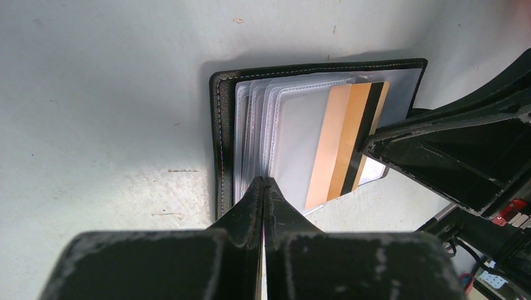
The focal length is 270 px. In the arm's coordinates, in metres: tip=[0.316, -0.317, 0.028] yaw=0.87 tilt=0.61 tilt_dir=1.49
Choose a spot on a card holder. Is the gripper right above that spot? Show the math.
Card holder: at (371, 71)
Spot straight below the gripper: (248, 166)
Error right in the picture: about 0.084 m
Error up in the picture: about 0.048 m
Picture right, in the arm's axes = (cos(yaw), sin(yaw)) = (cos(0.87), sin(0.87)) = (0.645, 0.764)
Picture up, in the arm's axes = (-sin(yaw), cos(yaw)) = (-0.764, 0.645)
Move = error right * picture right + error up * picture up = 0.084 * (0.645, 0.764) + 0.048 * (-0.764, 0.645) = (0.018, 0.095) m
Target = tip + move = (0.316, -0.317) + (0.018, 0.095) = (0.334, -0.222) m
Length of the move = sqrt(0.018^2 + 0.095^2) = 0.097 m
Lined up (within 0.02 m)? 0.097 >= 0.02, so no
